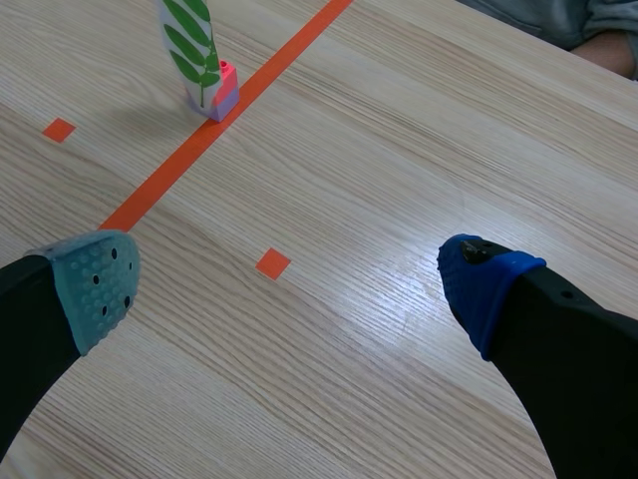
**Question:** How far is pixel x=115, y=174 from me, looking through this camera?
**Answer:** about 31.7 centimetres

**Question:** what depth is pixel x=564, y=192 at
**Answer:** about 36.5 centimetres

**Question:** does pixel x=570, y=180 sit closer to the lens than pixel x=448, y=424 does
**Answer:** nope

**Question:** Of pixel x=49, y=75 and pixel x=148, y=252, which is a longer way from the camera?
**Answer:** pixel x=49, y=75

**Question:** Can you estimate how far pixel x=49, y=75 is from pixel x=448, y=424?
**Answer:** about 44.4 centimetres

